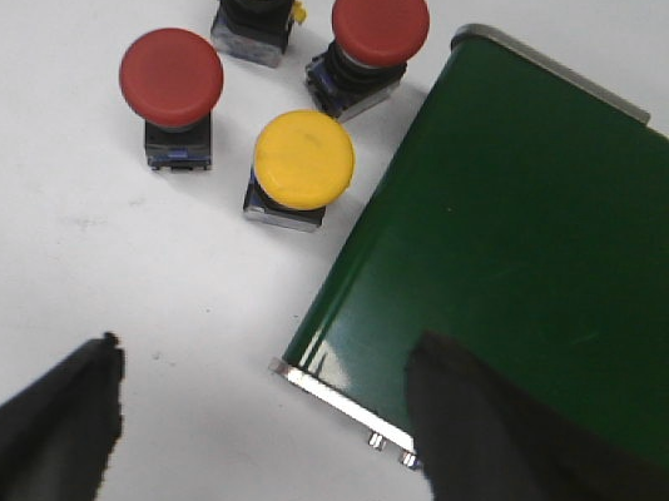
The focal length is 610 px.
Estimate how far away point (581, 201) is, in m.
0.24
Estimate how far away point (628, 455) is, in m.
0.08
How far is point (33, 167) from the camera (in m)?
0.29
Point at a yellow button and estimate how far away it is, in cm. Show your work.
Position in the image: (302, 150)
Edge pixels: (254, 160), (353, 160)
Size in the image = 353 - 254 = 99 px
Actual size: about 3.7 cm
Depth = focal length * actual size / size in the image = 610 * 3.7 / 99 = 22.8 cm
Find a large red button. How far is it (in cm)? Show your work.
Position in the image: (172, 73)
Edge pixels: (119, 78), (222, 78)
Size in the image = 222 - 119 = 103 px
Actual size: about 3.8 cm
Depth = focal length * actual size / size in the image = 610 * 3.8 / 103 = 22.5 cm
